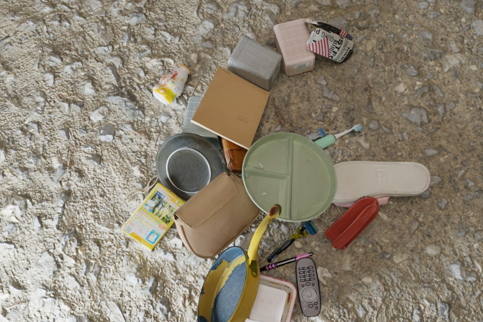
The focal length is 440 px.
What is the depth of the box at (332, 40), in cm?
114.0
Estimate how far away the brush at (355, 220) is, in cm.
102.7
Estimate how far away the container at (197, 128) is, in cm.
111.2
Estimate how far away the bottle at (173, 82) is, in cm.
115.0
